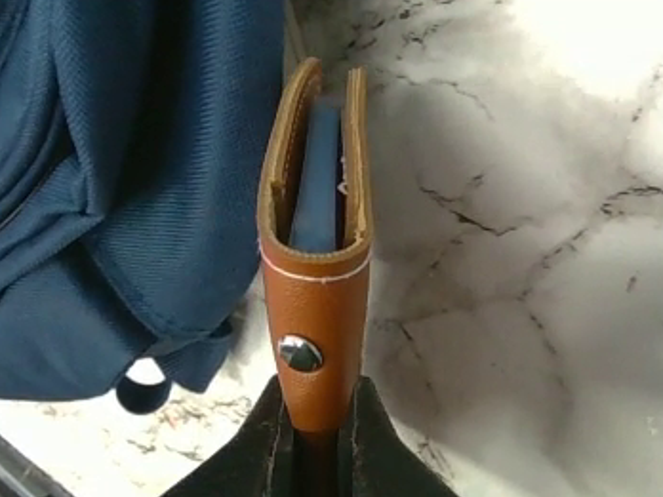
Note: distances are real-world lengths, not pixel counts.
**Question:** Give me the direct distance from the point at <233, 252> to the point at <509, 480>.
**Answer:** approximately 87 millimeters

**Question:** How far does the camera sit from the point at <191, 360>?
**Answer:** approximately 234 millimeters

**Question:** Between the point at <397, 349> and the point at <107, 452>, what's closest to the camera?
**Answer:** the point at <397, 349>

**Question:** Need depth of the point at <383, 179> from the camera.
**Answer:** approximately 192 millimeters

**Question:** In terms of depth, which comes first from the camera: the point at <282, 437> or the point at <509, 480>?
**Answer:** the point at <282, 437>

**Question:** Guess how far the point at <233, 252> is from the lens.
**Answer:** approximately 171 millimeters

